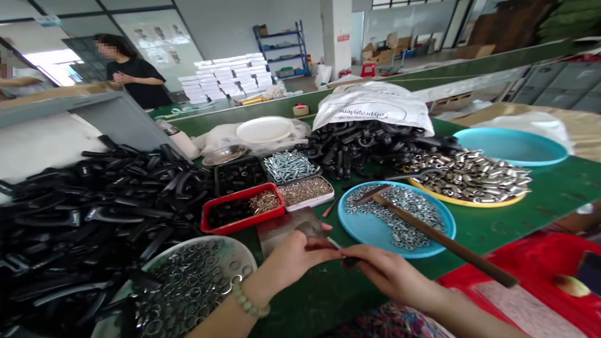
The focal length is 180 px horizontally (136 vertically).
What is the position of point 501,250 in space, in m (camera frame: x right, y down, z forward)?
(0.782, 0.418, 0.695)

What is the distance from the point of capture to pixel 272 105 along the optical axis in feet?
6.785

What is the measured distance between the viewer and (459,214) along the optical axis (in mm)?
433

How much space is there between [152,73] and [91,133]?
1995 mm

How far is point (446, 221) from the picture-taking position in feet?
1.321

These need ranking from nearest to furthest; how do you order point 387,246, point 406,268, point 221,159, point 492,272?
point 406,268
point 492,272
point 387,246
point 221,159

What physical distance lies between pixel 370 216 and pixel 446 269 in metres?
0.183

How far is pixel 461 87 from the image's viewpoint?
140.2 centimetres

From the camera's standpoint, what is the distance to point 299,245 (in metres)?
0.271

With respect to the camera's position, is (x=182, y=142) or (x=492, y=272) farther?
(x=182, y=142)

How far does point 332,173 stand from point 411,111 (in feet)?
1.224

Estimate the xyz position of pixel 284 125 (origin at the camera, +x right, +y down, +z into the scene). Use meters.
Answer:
(-0.078, -0.283, 0.865)

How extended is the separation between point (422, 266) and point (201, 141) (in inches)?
38.58

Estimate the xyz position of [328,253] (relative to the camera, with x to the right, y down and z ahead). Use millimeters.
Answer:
(40, 161, 264)

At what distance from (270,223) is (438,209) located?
0.413 meters

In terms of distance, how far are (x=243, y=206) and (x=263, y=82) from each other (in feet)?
7.362

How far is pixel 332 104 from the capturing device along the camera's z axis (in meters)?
0.669

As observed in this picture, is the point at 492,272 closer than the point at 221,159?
Yes

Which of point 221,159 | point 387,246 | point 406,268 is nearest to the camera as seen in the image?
point 406,268

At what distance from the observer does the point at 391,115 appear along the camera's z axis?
584 millimetres

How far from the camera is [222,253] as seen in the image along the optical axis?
42.6cm

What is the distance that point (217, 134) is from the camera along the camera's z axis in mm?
822

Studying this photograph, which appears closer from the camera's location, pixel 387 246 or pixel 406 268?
pixel 406 268
